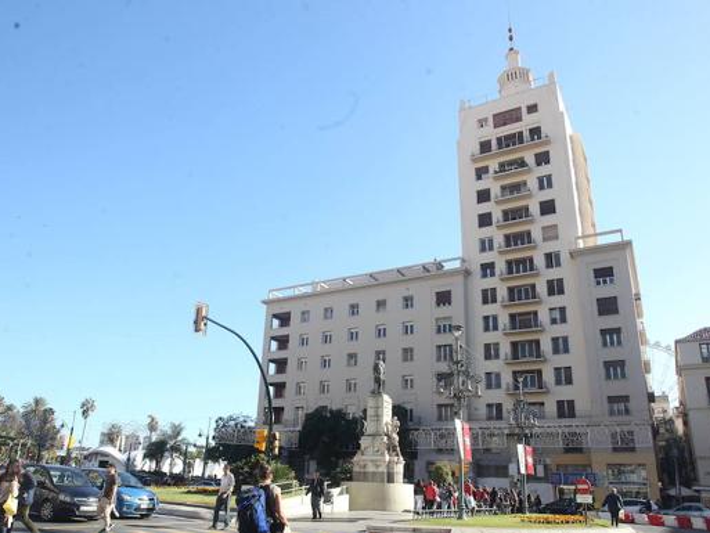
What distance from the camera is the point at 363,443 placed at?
24.5 m

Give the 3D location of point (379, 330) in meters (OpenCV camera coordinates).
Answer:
(2.34, 6.05, 56.11)

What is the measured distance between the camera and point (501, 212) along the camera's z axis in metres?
55.4

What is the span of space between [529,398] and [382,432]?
26397mm

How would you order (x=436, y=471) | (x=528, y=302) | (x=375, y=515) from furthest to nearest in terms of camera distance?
(x=528, y=302) → (x=436, y=471) → (x=375, y=515)

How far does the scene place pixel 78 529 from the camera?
42.7 feet

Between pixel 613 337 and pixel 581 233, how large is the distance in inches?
486

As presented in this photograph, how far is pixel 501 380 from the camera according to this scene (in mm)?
48911

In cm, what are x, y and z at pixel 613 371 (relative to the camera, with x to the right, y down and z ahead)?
(1943, 792, 4522)

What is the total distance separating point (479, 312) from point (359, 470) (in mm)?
30336

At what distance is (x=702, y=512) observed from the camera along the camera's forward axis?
95.9 ft

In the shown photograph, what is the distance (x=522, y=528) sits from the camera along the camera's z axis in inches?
600

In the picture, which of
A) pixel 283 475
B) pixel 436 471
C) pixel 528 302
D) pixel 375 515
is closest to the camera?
pixel 375 515

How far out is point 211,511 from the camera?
20479 mm

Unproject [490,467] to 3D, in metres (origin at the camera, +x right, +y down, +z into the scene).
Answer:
(10.56, 15.67, 46.54)

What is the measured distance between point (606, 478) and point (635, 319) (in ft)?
39.6

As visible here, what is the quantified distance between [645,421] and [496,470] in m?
11.3

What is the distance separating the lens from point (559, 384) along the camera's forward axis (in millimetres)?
46824

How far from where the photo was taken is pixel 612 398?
4454cm

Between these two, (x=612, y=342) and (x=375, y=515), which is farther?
(x=612, y=342)

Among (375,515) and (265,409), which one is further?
(265,409)

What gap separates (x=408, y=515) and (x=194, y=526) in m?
9.38

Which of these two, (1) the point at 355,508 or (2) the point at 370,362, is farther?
(2) the point at 370,362
